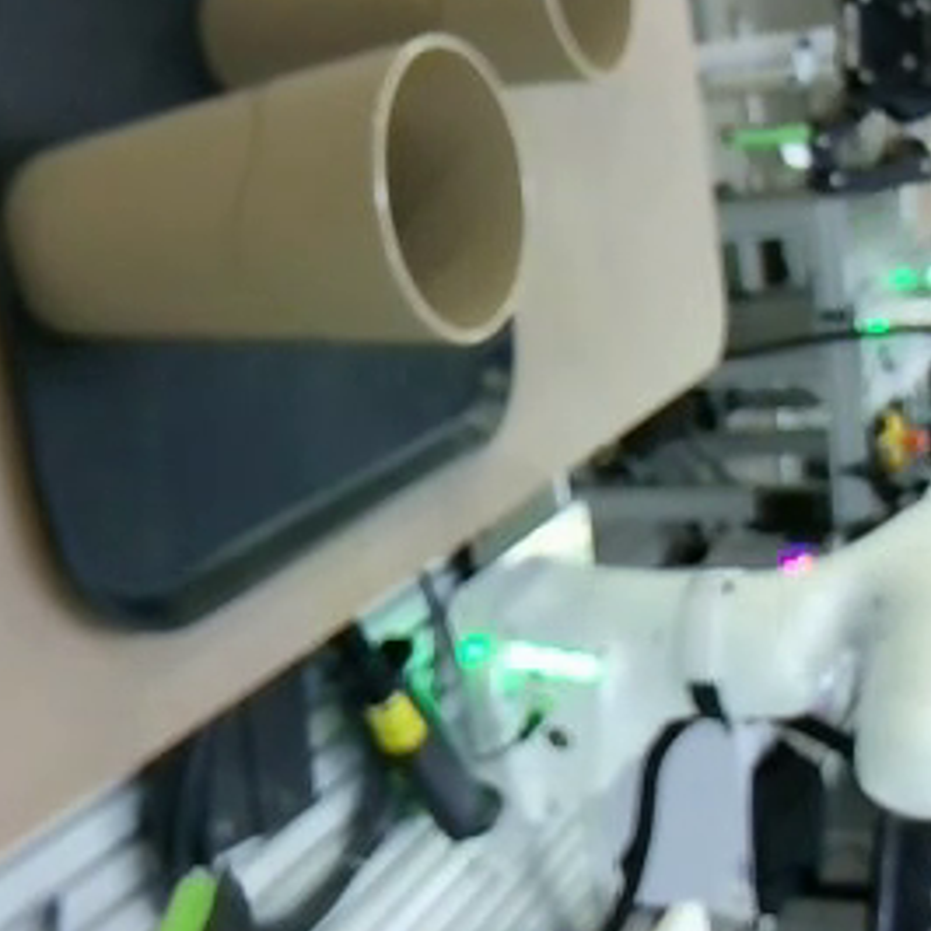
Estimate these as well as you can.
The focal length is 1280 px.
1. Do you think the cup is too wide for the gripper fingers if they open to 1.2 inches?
yes
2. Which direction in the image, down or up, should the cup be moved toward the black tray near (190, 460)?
down
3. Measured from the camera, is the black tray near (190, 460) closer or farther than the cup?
farther
